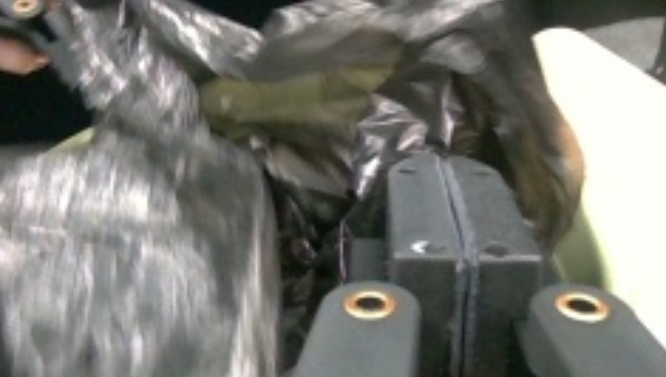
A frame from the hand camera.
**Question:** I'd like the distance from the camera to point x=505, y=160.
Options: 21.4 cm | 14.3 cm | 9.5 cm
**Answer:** 14.3 cm

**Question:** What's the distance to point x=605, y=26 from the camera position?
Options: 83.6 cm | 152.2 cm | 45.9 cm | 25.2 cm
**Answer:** 152.2 cm

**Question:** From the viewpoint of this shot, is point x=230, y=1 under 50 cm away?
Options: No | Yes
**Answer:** No

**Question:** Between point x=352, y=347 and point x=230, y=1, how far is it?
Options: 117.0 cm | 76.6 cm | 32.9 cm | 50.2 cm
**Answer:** 117.0 cm

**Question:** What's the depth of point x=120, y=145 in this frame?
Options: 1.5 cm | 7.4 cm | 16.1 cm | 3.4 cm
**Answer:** 16.1 cm

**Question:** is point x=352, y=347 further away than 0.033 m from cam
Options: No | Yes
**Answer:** Yes

